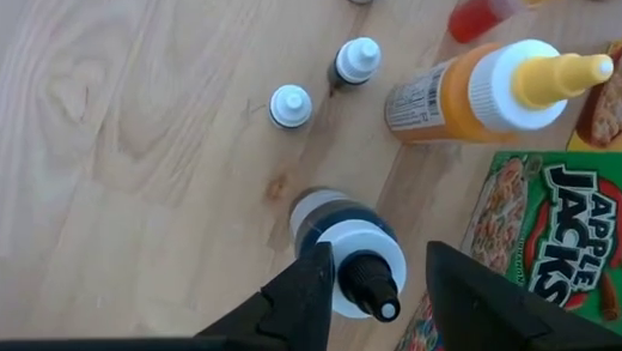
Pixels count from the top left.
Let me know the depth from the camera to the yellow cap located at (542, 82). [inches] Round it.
4 in

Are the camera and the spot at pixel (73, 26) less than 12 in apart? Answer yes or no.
Yes

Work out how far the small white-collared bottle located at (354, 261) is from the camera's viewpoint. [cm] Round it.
11 cm

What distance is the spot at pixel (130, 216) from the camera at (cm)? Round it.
19 cm

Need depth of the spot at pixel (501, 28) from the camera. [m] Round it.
0.20 m

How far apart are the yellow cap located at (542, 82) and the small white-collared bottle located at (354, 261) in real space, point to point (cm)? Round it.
7 cm

